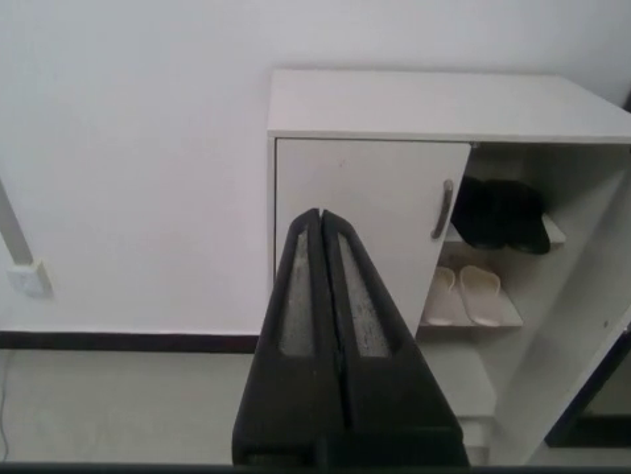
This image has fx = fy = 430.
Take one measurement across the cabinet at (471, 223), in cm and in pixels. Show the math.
True span ≈ 59.6 cm
Edge pixels: (273, 77), (619, 333)
Span in pixels = √((619 - 273)² + (333 - 77)²) = 430 px
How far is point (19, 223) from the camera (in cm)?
83.9
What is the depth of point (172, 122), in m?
0.72
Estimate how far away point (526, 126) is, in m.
0.49
